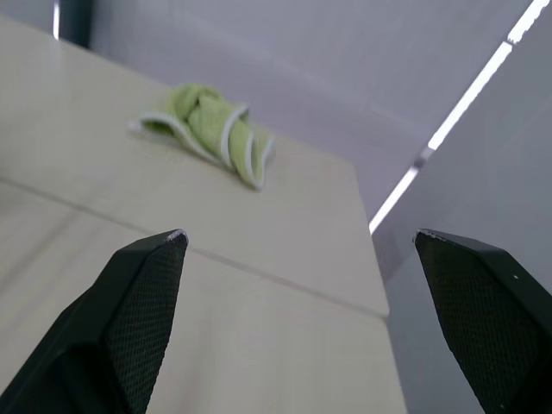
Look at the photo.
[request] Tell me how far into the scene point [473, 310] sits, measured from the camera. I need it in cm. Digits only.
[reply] 7.4
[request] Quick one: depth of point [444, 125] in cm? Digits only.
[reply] 79.2
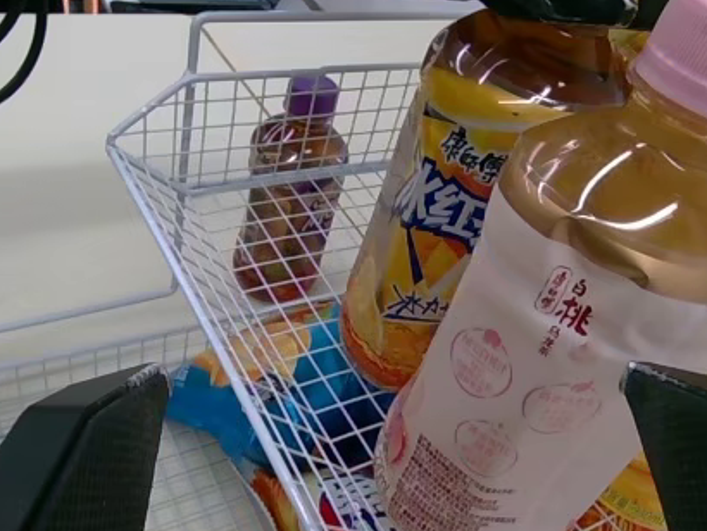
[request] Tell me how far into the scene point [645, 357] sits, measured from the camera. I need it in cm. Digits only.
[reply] 14.0
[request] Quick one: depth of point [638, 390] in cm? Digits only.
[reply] 10.1
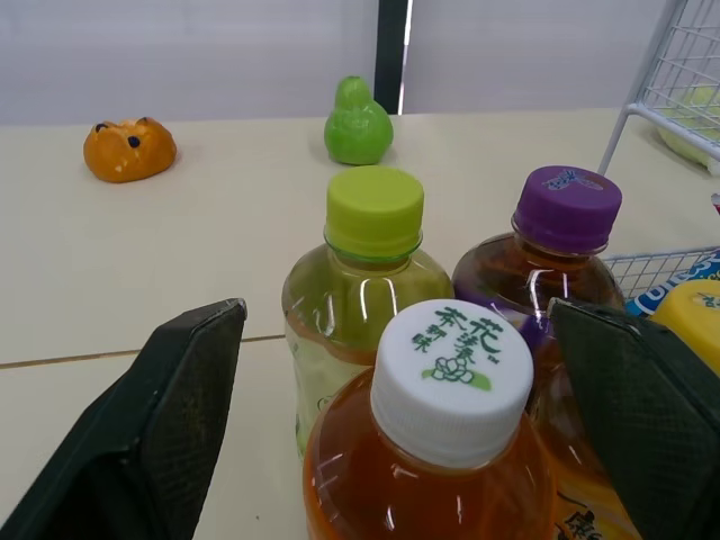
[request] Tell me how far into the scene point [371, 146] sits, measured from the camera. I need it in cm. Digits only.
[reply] 46.9
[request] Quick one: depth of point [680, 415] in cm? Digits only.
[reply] 6.2
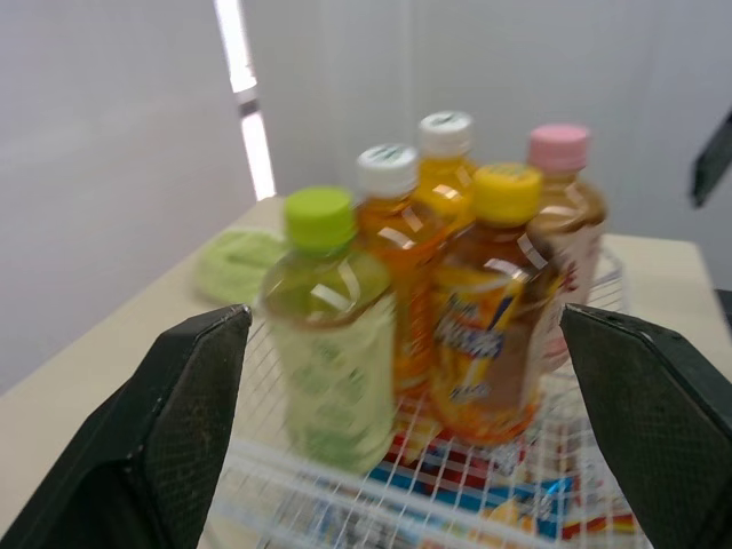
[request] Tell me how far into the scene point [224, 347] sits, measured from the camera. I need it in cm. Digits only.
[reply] 8.3
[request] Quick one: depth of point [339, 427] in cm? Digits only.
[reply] 24.7
